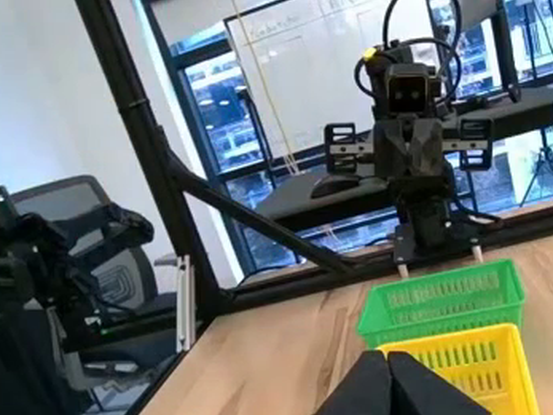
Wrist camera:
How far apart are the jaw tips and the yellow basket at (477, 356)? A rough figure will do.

319 millimetres

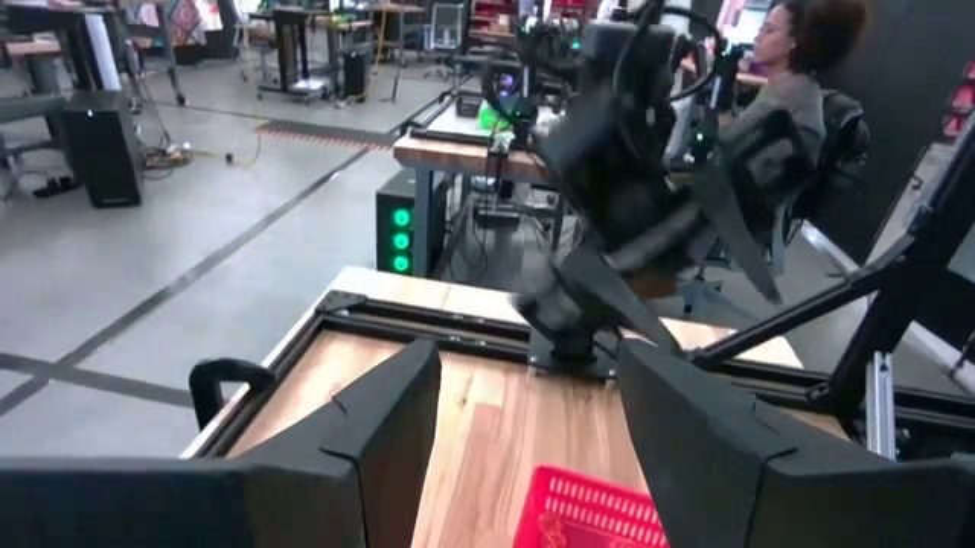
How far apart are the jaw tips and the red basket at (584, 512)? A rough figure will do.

433 millimetres

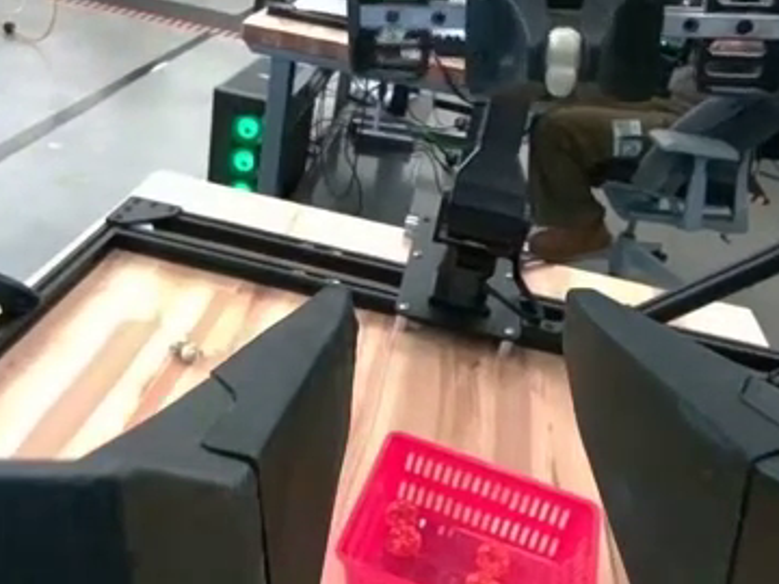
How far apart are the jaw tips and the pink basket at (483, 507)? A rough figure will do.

432 millimetres

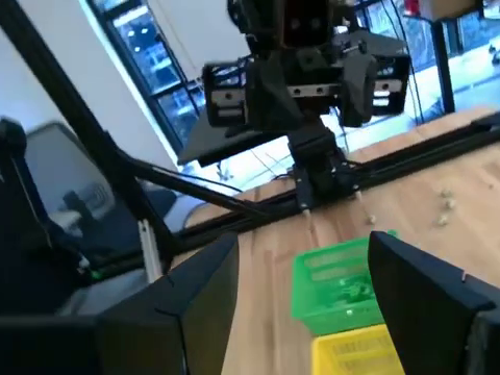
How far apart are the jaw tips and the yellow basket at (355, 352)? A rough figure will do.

312 millimetres

